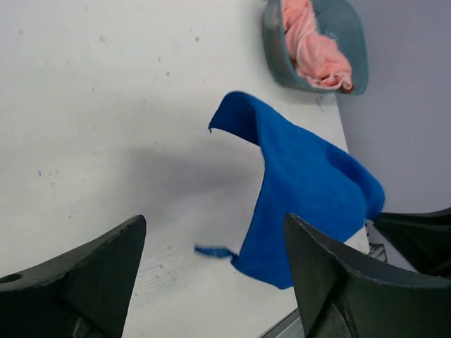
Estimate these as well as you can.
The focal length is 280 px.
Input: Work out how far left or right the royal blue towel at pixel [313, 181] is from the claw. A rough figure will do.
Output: It's 9 cm right.
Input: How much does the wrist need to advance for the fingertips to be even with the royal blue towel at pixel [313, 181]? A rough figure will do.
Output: Close to 9 cm.
